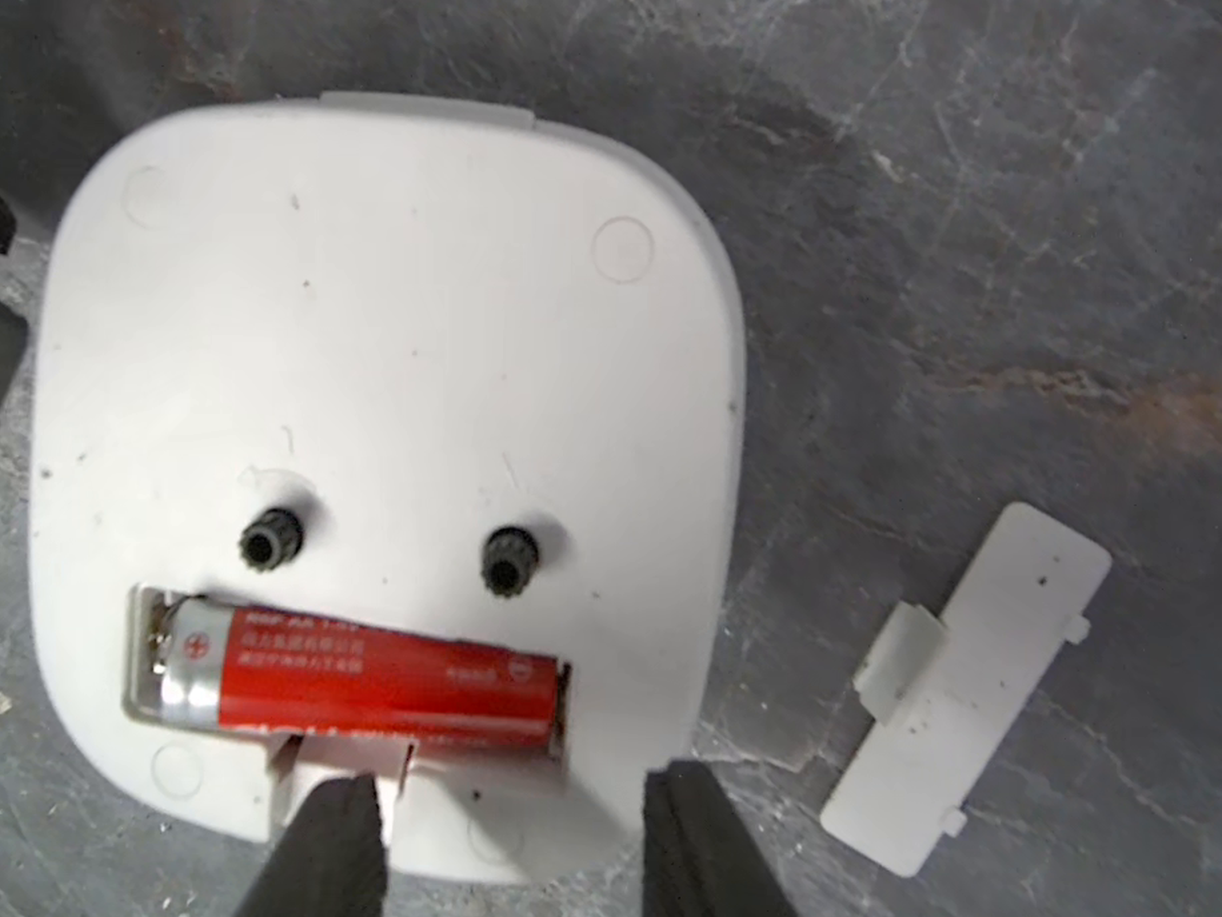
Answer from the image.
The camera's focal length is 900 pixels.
Q1. longest dimension the battery
Give it in meters. Format: JSON
A1. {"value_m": 0.057}

